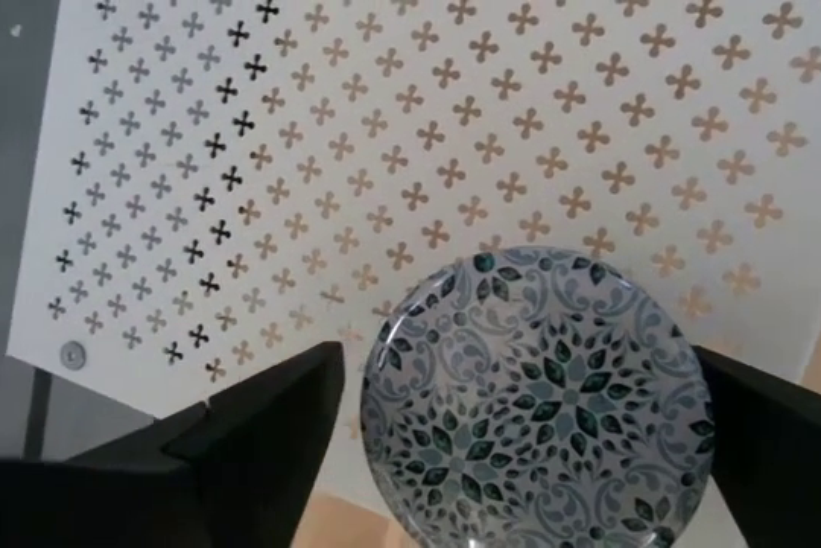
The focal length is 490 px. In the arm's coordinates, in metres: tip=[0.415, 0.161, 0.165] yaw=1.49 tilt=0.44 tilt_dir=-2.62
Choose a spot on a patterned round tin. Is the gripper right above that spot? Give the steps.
Patterned round tin: pixel (537, 399)
Going straight down, the gripper lands at: (507, 364)
Error right in the picture ≈ 0.009 m
Error up in the picture ≈ -0.002 m
Picture right, in the arm's axes = (cos(yaw), sin(yaw)) = (cos(1.49), sin(1.49)) = (0.081, 0.997)
Picture up, in the arm's axes = (-sin(yaw), cos(yaw)) = (-0.997, 0.081)
Move = error right × picture right + error up × picture up = 0.009 × (0.081, 0.997) + (-0.002) × (-0.997, 0.081) = (0.003, 0.009) m
Goal = tip + move = (0.415, 0.161) + (0.003, 0.009) = (0.418, 0.170) m
Length of the move = √(0.003² + 0.009²) = 0.009 m
Lined up (within 0.02 m)? 0.009 < 0.02, so yes
